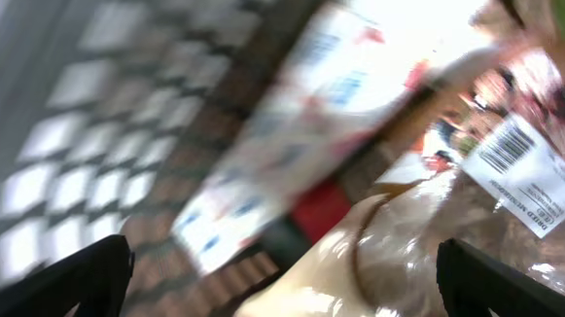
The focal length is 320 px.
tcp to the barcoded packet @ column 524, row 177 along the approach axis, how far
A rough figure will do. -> Something like 0.07 metres.
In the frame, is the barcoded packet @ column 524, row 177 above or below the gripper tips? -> The barcoded packet @ column 524, row 177 appears above the gripper tips in the frame.
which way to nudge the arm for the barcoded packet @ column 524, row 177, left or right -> Right, I think.
